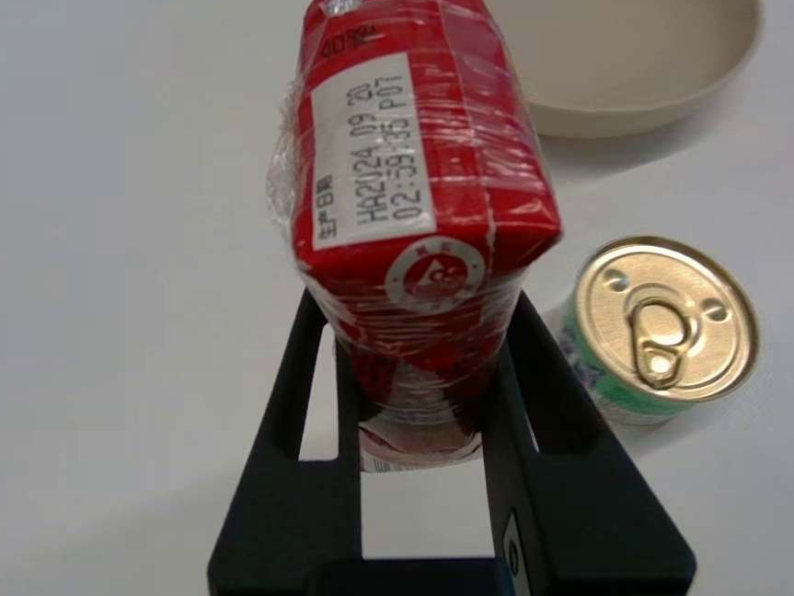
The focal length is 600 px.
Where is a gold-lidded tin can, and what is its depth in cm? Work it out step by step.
Location: (657, 335)
Edges: (605, 246), (702, 401)
Size in pixels = √((702 − 605)² + (401 − 246)²) = 183 px
Real size ≈ 6.5 cm
Depth = focal length × real size / size in pixels = 600 × 6.5 / 183 = 21.3 cm
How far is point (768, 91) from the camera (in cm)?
32.9
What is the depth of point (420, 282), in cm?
6.5
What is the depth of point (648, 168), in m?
0.297
